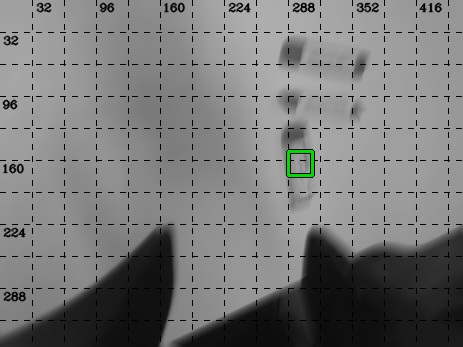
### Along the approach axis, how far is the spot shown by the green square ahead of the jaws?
5.6 inches

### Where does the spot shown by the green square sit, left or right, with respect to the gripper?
right

